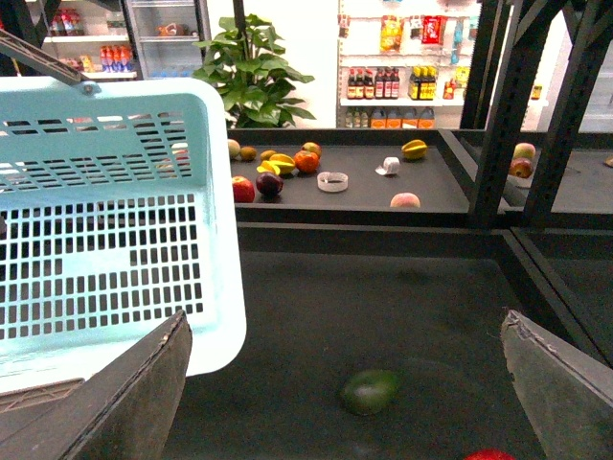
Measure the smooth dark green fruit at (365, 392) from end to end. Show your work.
Actual size ~ 8.1 cm
Edges: (340, 392), (397, 392)
Apparent size = 397 - 340 = 57 px
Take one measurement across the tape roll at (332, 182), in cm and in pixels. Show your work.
Actual size ~ 9.6 cm
Edges: (317, 182), (347, 182)
Apparent size = 347 - 317 = 30 px
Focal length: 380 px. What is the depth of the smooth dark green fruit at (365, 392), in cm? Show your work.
Distance from the camera = focal length * actual size / apparent size = 380 * 8.1 / 57 = 54.0 cm
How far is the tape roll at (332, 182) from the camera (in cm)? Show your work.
Distance from the camera = focal length * actual size / apparent size = 380 * 9.6 / 30 = 121.6 cm
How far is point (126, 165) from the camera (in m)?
0.433
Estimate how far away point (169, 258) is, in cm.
49.8
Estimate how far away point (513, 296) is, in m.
0.748
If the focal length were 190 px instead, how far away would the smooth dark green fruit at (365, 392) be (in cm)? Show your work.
Distance from the camera = focal length * actual size / apparent size = 190 * 8.1 / 57 = 27.0 cm
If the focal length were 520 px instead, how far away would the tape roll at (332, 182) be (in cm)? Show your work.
Distance from the camera = focal length * actual size / apparent size = 520 * 9.6 / 30 = 166.4 cm
